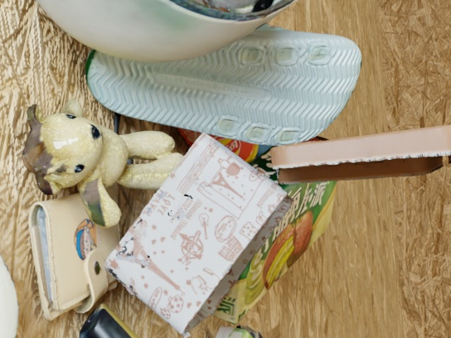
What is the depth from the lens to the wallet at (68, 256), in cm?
56.8
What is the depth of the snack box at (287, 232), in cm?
81.8
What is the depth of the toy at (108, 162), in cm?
56.7
